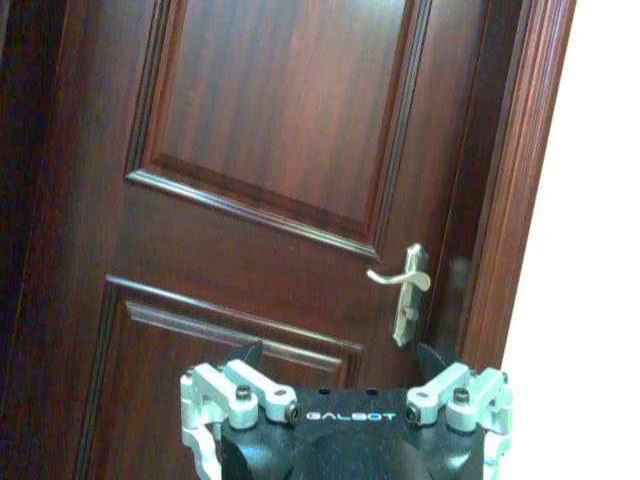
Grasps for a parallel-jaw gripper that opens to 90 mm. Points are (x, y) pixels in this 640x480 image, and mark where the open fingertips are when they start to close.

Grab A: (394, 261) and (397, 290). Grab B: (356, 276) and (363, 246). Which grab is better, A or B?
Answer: A

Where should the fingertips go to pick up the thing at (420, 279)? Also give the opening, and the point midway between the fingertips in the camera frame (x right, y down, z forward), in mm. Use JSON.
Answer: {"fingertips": [[391, 289], [395, 263]], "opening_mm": 35, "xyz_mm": [123, 43, 587]}

